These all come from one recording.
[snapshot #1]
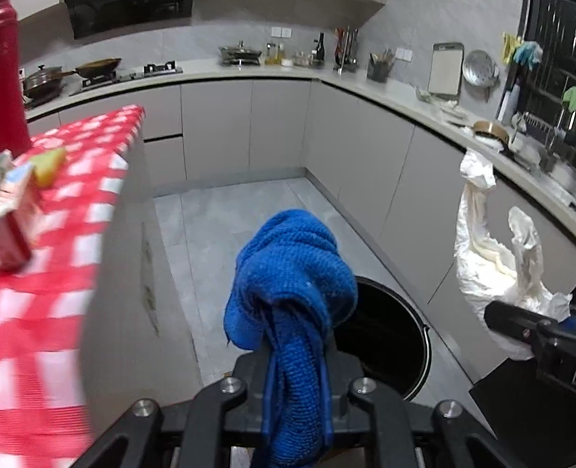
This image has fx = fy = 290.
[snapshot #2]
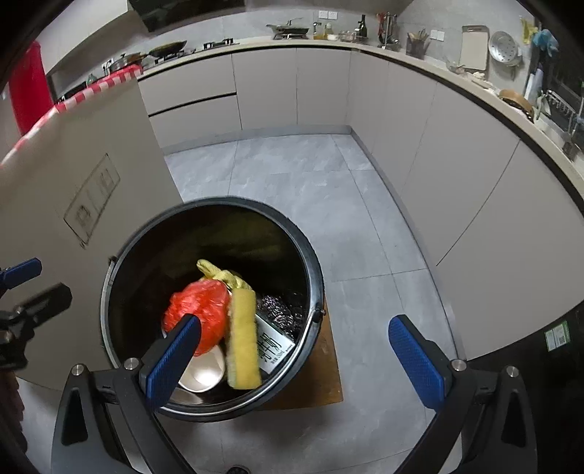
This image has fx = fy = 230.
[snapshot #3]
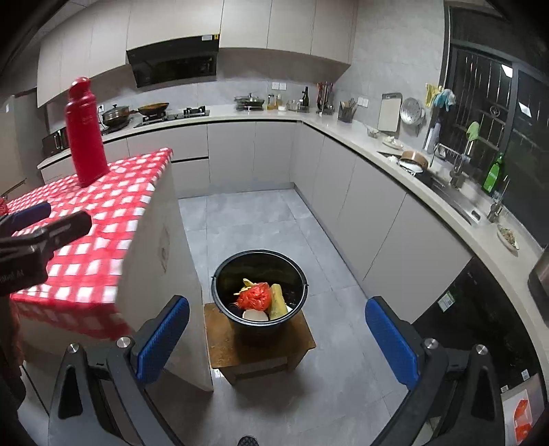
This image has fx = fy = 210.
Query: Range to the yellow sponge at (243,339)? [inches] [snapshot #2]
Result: That's 7.6 inches.
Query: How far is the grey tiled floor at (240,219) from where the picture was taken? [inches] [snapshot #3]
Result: Maybe 71.5 inches.
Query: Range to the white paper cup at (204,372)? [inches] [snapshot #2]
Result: Around 8.6 inches.
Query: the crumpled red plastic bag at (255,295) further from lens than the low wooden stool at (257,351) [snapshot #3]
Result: Nope.
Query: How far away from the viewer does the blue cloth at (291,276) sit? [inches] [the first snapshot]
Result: 3.7 inches or so.
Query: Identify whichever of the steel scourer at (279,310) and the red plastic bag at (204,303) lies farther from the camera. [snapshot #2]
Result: Probably the steel scourer.
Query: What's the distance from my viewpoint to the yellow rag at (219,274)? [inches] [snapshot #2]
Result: Maybe 11.8 inches.
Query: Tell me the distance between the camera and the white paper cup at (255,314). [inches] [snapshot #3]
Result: Estimated at 20.4 inches.
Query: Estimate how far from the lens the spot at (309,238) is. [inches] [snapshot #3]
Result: Its depth is about 67.0 inches.
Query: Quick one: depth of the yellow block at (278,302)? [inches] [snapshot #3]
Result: It's 20.5 inches away.
